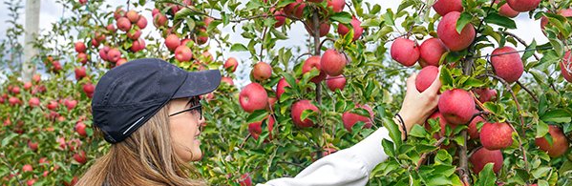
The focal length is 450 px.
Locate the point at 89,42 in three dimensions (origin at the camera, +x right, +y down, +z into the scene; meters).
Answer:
(-1.39, -0.36, 3.31)

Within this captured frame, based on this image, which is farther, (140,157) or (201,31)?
(201,31)

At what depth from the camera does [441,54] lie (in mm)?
1276

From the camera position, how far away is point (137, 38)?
3.15m

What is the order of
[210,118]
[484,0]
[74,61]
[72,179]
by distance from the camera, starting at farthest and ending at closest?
[74,61], [72,179], [210,118], [484,0]

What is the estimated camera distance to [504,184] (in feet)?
3.60

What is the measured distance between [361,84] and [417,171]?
0.50 meters

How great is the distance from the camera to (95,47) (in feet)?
10.8

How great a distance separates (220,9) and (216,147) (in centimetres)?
104

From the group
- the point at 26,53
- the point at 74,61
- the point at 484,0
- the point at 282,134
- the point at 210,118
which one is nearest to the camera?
the point at 484,0

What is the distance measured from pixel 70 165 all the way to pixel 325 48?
6.16ft

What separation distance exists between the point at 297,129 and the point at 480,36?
29.9 inches

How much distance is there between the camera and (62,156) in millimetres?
3004

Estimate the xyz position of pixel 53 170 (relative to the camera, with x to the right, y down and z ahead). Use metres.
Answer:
(-1.41, 0.47, 2.85)

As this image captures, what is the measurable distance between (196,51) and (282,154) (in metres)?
1.08

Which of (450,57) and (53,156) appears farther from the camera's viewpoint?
(53,156)

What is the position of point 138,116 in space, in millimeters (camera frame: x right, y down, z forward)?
(-387, 64, 1224)

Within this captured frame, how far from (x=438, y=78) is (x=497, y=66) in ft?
0.56

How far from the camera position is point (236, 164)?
1.74 metres

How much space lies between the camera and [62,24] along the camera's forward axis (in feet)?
12.8

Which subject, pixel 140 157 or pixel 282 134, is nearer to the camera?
pixel 140 157

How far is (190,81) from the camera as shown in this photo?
1352 mm

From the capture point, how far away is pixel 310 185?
1169mm
